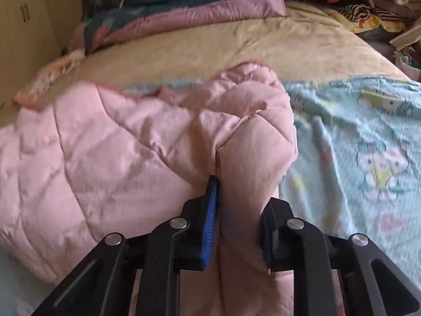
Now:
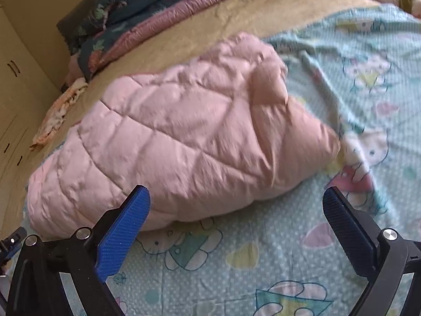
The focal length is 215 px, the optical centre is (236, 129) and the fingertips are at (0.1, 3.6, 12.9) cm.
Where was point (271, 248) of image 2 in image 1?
out of view
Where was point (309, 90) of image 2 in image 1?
[313, 171]
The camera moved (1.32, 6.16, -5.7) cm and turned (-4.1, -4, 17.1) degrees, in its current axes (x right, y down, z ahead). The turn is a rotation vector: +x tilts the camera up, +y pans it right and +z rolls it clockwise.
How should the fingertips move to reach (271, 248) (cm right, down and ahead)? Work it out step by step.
In image 1: out of view, so can't triangulate
Estimated depth ≈ 18.1 cm
Right of the camera ≈ 3.3 cm
Down from the camera ≈ 11.4 cm
From the fingertips = (right, down, depth) - fingertips = (3.3, 11.4, 18.1) - (0.1, 3.6, 12.9) = (3.2, 7.8, 5.2) cm
Between the fingers? no
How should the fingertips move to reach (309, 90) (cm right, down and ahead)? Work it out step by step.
In image 1: (313, 171)
Lens distortion: too large to triangulate
Estimated depth ≈ 30.8 cm
Right of the camera ≈ 11.0 cm
Down from the camera ≈ -5.9 cm
From the fingertips = (right, down, depth) - fingertips = (11.0, -5.9, 30.8) - (0.1, 3.6, 12.9) = (10.9, -9.5, 17.9) cm
Between the fingers? no
